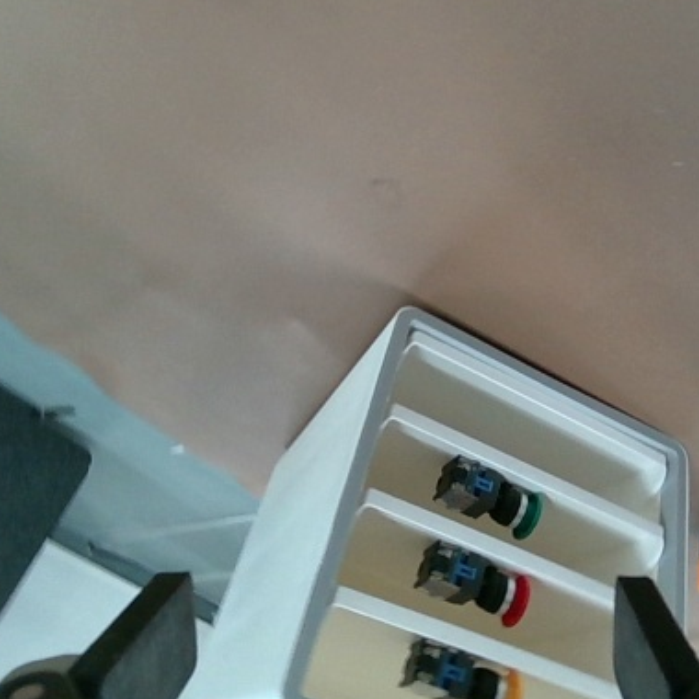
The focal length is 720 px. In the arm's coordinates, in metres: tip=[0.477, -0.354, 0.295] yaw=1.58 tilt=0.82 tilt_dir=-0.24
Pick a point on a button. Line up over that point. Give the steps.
Button: pixel (464, 683)
Going straight down, the gripper lands at: (572, 12)
Gap right in the image ≈ -0.003 m
Gap up in the image ≈ -0.335 m
Image right, in the arm's axes = (cos(yaw), sin(yaw)) = (cos(1.58), sin(1.58)) = (-0.009, 1.000)
Image up, in the arm's axes = (-sin(yaw), cos(yaw)) = (-1.000, -0.009)
Move = gap right · image right + gap up · image up = -0.003 · (-0.009, 1.000) + (-0.335) · (-1.000, -0.009) = (0.335, 0.000) m
New position = tip + move = (0.477, -0.354) + (0.335, 0.000) = (0.812, -0.354) m
Length of the move = √(0.335² + 0.000²) = 0.335 m
Lined up to begin with (within 0.02 m)? 0.335 ≥ 0.02, so no
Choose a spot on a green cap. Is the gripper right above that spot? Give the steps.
Green cap: pixel (492, 501)
Going straight down, the gripper lands at: (572, 12)
Gap right in the image ≈ -0.011 m
Gap up in the image ≈ -0.320 m
Image right, in the arm's axes = (cos(yaw), sin(yaw)) = (cos(1.58), sin(1.58)) = (-0.009, 1.000)
Image up, in the arm's axes = (-sin(yaw), cos(yaw)) = (-1.000, -0.009)
Move = gap right · image right + gap up · image up = -0.011 · (-0.009, 1.000) + (-0.320) · (-1.000, -0.009) = (0.320, -0.008) m
New position = tip + move = (0.477, -0.354) + (0.320, -0.008) = (0.797, -0.362) m
Length of the move = √(0.320² + (-0.008)²) = 0.320 m
Lined up (within 0.02 m)? 0.320 ≥ 0.02, so no
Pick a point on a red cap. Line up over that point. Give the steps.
Red cap: pixel (517, 602)
Going straight down, the gripper lands at: (572, 12)
Gap right in the image ≈ 0.022 m (as if seen from straight overhead; perspective puts the point's pixel left of the landing spot)
Gap up in the image ≈ -0.344 m
Image right, in the arm's axes = (cos(yaw), sin(yaw)) = (cos(1.58), sin(1.58)) = (-0.009, 1.000)
Image up, in the arm's axes = (-sin(yaw), cos(yaw)) = (-1.000, -0.009)
Move = gap right · image right + gap up · image up = 0.022 · (-0.009, 1.000) + (-0.344) · (-1.000, -0.009) = (0.344, 0.025) m
New position = tip + move = (0.477, -0.354) + (0.344, 0.025) = (0.821, -0.329) m
Length of the move = √(0.344² + 0.025²) = 0.345 m
Lined up to begin with (within 0.02 m)? 0.345 ≥ 0.02, so no
